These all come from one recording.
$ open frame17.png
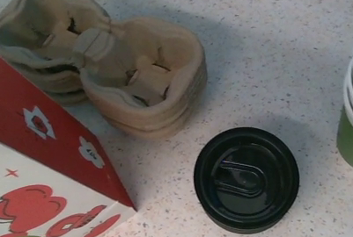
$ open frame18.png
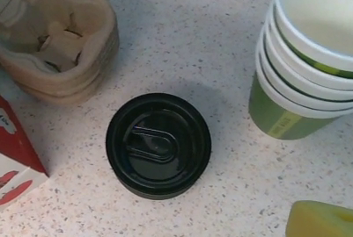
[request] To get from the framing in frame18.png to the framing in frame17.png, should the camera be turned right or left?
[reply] left
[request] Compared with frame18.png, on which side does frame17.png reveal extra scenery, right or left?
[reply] left
